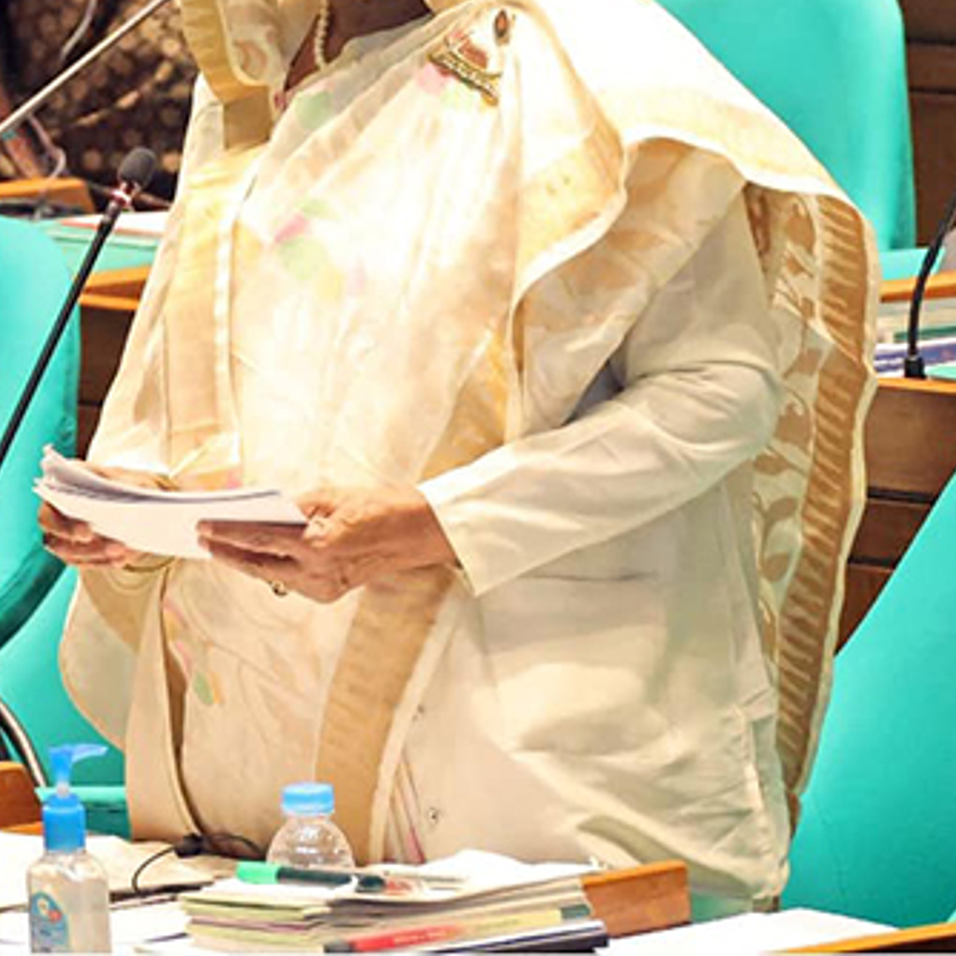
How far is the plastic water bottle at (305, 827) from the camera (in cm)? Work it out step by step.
Edges: (310, 781), (310, 871)
Real size ~ 4.9 cm
Apparent size = 871 - 781 = 90 px
Focal length ~ 8910 px
Depth = focal length * real size / apparent size = 8910 * 4.9 / 90 = 485.1 cm
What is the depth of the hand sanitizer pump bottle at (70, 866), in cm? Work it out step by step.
Edges: (59, 746), (72, 955)
Real size ~ 10.8 cm
Apparent size = sqrt((72 - 59)**2 + (955 - 746)**2) = 209 px
Depth = focal length * real size / apparent size = 8910 * 10.8 / 209 = 460.4 cm
